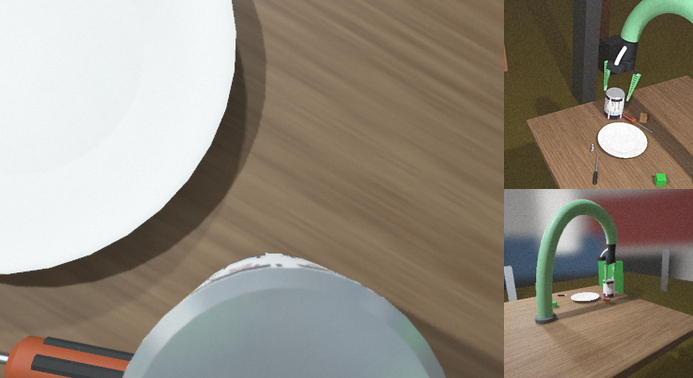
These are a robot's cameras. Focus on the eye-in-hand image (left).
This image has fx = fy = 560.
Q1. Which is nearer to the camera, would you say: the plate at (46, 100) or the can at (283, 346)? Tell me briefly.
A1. The can is closer.

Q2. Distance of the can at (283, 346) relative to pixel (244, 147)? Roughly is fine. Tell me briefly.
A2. approx 13 cm

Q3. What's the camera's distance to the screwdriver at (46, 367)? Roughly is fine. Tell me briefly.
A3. It's roughly 20 cm from the lens.

